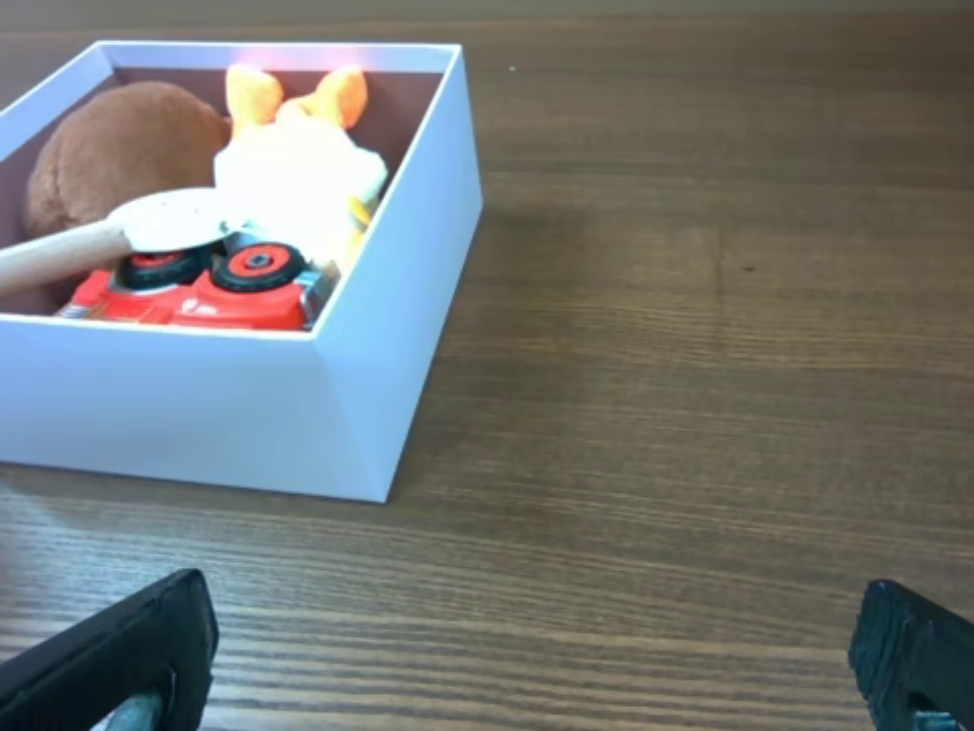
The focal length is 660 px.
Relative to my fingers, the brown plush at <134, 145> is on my left.
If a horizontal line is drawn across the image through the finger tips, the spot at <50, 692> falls below it.
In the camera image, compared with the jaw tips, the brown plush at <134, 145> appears higher.
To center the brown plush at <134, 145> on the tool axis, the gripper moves 0.180 metres left and 0.040 metres up.
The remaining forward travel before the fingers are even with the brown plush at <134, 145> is 0.224 metres.
